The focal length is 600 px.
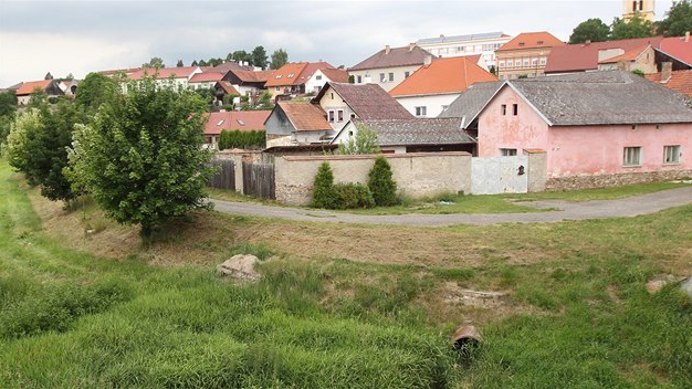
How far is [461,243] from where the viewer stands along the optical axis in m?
15.3

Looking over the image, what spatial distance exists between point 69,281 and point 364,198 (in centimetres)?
1127

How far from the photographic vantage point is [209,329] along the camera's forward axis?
11.4 metres

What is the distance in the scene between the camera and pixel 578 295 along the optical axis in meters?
12.1

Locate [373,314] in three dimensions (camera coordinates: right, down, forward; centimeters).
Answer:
(57, 253, 1255)

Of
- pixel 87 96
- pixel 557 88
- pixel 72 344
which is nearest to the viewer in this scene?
pixel 72 344

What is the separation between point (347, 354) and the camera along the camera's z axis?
10266 mm

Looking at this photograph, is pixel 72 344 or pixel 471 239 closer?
pixel 72 344

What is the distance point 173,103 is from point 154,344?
987 centimetres

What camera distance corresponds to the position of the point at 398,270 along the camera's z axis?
1386cm

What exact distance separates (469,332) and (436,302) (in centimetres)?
155

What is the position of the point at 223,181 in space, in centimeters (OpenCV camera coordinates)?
(-614, -64, 2992)

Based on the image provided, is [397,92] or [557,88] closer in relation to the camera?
[557,88]

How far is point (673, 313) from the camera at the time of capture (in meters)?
10.9

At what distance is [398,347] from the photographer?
10.6 metres

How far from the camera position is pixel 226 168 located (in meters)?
29.6

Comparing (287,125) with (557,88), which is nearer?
(557,88)

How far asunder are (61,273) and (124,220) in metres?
2.52

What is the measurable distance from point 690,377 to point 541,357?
2268 millimetres

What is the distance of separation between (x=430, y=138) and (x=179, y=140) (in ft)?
56.0

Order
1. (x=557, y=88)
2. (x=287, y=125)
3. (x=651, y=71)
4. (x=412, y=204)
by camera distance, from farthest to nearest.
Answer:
(x=651, y=71) > (x=287, y=125) > (x=557, y=88) > (x=412, y=204)

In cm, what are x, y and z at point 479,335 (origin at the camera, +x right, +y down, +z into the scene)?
(254, 269, 1136)

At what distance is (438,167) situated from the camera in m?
25.6
